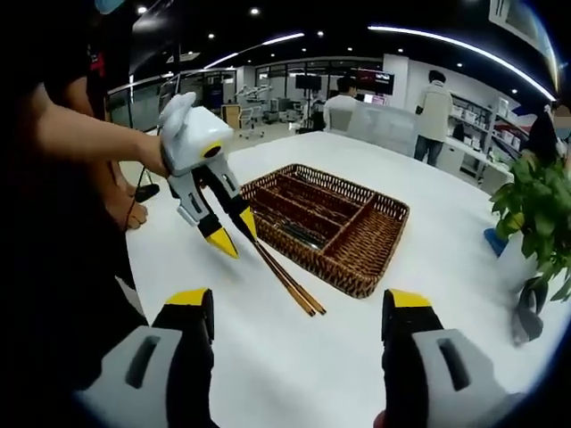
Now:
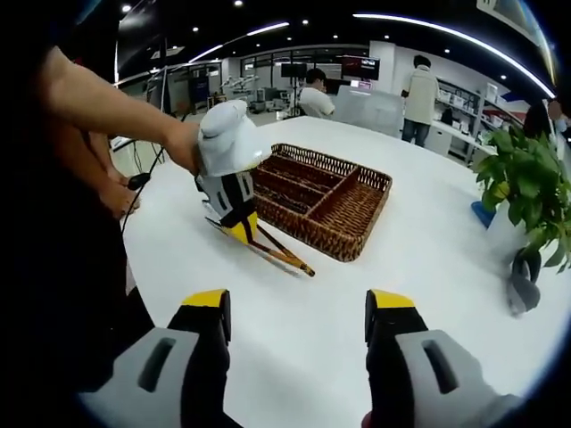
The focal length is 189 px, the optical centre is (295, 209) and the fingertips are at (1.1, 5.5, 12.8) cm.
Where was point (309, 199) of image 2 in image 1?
[324, 229]
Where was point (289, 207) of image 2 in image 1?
[304, 238]
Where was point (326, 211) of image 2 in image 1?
[342, 243]
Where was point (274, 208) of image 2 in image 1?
[288, 240]
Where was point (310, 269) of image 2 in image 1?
[322, 308]
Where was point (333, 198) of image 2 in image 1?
[349, 229]
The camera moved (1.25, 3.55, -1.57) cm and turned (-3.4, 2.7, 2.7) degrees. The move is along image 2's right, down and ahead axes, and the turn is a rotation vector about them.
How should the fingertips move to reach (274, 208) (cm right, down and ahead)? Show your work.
Match in image 1: (288, 240)
Lens distortion: small
Without the rotation = (288, 240) rotated by (3.4, -2.7, -2.7) degrees = (280, 229)
Disparity in y = 229 - 208 = 21 px
Pixels from centre = 229 - 209 = 20 px
Depth = (focal length × move down - pixels from centre × move ahead) / disparity = (189 × 3.55 - 20 × (-1.57)) / 21 = (670.95 - (-31.4)) / 21 = 702.35 / 21 = 33.4 cm
Right of the camera = (x - centre x) × depth / focal length = (274 - 295) × 33.4 / 189 = -3.7 cm
Down from the camera = (y - centre y) × depth / focal length = (208 - 209) × 33.4 / 189 = -0.2 cm
Offset = (right, down, depth) - fingertips = (-3.7, -0.2, 33.4) - (1.1, 5.5, 12.8) = (-4.8, -5.7, 20.6) cm
If I closed now, would that point be between the fingertips? no
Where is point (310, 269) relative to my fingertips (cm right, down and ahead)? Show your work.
Match in image 1: (322, 308)
Lens distortion: too large to triangulate
Depth by eye ≈ 26.7 cm
Right of the camera ≈ 2.2 cm
Down from the camera ≈ 8.9 cm
Offset = (right, down, depth) - fingertips = (2.2, 8.9, 26.7) - (1.1, 5.5, 12.8) = (1.1, 3.4, 13.9) cm
If I closed now, would that point be between the fingertips? no
